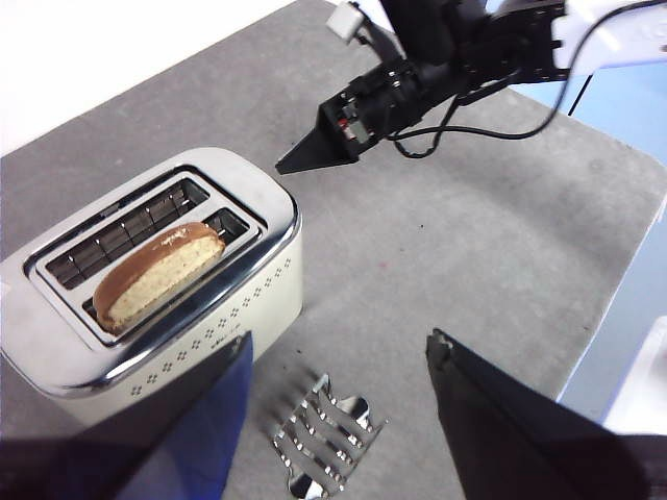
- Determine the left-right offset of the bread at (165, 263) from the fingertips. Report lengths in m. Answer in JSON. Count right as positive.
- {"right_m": -0.125}
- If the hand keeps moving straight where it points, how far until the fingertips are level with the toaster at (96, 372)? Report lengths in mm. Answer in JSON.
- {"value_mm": 169}
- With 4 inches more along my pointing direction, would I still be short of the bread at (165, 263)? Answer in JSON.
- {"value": true}
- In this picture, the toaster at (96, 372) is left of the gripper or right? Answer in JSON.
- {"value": "left"}
